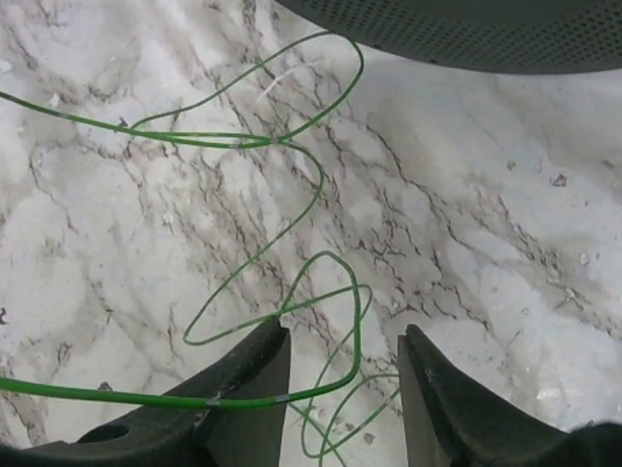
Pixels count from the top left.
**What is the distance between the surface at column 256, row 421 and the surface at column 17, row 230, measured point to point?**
28 centimetres

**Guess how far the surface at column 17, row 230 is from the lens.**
34 centimetres

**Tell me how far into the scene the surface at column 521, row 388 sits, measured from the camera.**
26 centimetres

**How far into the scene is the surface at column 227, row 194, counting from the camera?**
31 centimetres

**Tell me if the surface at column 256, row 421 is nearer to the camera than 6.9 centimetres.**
No

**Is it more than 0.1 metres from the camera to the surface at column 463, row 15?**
Yes

